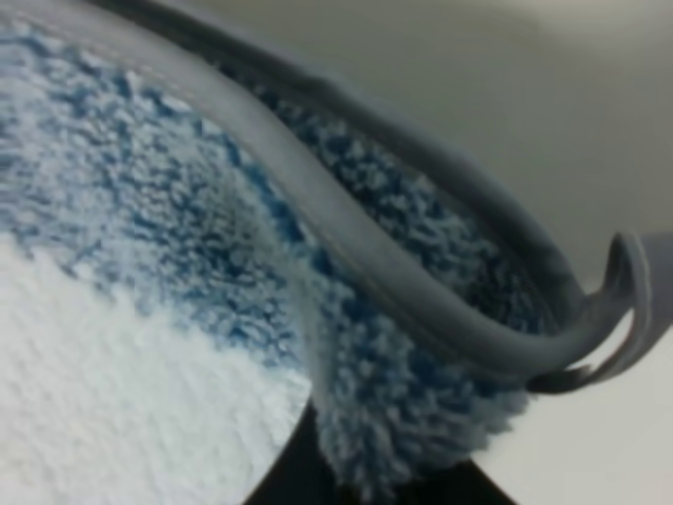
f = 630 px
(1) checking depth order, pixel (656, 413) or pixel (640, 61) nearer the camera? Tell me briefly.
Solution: Pixel (640, 61) is in front.
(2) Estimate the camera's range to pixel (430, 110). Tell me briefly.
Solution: Pixel (430, 110) sits about 0.125 m away.
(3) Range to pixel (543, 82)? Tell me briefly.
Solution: It's 0.121 m away.
